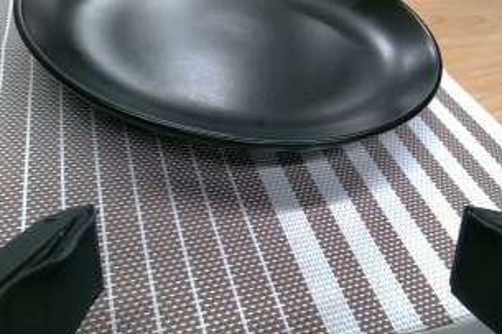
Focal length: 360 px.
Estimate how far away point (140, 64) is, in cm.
18.2
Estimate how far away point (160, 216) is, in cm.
13.2
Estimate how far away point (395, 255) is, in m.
0.136
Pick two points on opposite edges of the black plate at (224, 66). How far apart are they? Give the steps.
Actual size: about 17.1 cm
Edges: (53, 73), (441, 73)
Size in pixels = 441 - 53 = 388 px
